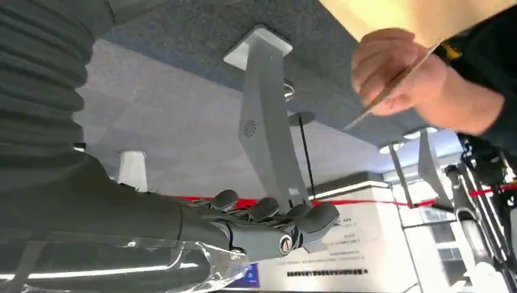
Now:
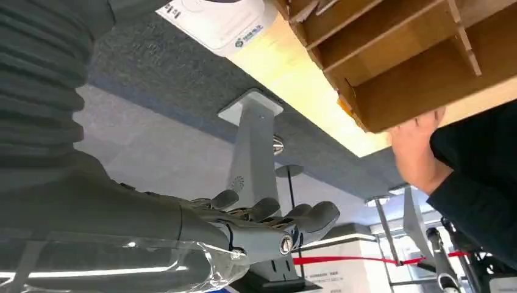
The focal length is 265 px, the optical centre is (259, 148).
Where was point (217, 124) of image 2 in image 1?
[223, 70]
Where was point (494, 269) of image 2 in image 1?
[514, 200]
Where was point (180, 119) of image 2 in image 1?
[184, 67]
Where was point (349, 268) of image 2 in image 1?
[362, 214]
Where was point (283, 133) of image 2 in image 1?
[293, 77]
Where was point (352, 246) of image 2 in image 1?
[364, 194]
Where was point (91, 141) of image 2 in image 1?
[97, 96]
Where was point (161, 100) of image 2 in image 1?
[162, 45]
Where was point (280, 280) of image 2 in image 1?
hidden
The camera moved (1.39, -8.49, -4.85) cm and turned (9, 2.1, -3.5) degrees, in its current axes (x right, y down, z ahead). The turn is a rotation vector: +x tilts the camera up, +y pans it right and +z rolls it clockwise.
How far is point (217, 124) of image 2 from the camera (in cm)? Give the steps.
Match in image 1: (223, 70)
Lens distortion: small
Without the rotation = (223, 70) rotated by (-9, -2.1, 3.5) degrees = (218, 111)
Shift in y = 111 - 124 = -13 px
Pixels from centre = 111 - 148 = -37 px
Depth = (focal length × move down - pixels from centre × move ahead) / shift = (265 × (-8.49) - (-37) × (-4.85)) / (-13) = (-2249.85 - 179.45) / (-13) = -2429.3 / (-13) = 186.9 cm
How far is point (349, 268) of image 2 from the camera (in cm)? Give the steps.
Match in image 1: (362, 214)
Lens distortion: small
Without the rotation = (362, 214) rotated by (-9, -2.1, 3.5) degrees = (351, 265)
Shift in y = 265 - 268 = -3 px, too small to triangulate
Depth ≈ 495.2 cm
